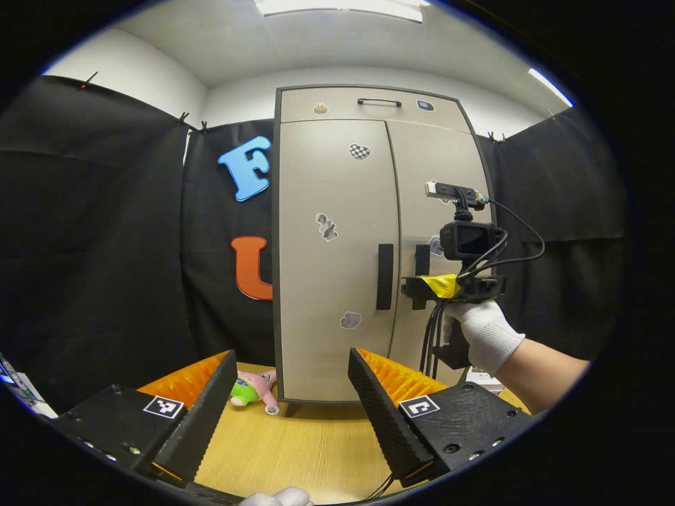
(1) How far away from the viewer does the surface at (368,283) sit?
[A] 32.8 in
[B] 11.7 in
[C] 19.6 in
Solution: [C] 19.6 in
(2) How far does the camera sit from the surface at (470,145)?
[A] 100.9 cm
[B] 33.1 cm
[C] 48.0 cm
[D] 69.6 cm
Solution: [C] 48.0 cm
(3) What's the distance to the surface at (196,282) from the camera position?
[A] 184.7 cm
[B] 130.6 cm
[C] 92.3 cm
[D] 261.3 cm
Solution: [C] 92.3 cm
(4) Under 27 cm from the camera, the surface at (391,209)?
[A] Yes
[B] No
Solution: [B] No
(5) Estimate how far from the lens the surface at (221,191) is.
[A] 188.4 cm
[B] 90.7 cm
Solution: [B] 90.7 cm
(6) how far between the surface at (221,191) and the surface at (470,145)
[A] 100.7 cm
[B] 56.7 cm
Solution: [A] 100.7 cm
